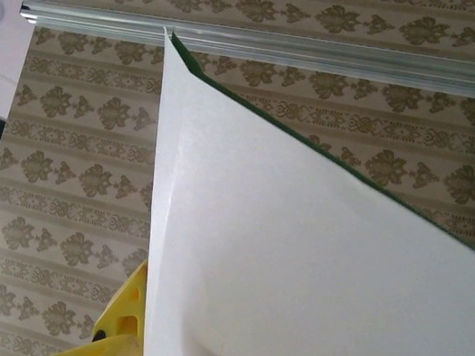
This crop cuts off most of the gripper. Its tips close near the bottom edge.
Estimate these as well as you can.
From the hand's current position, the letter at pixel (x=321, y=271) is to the right.
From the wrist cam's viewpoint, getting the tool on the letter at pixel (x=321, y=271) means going up.
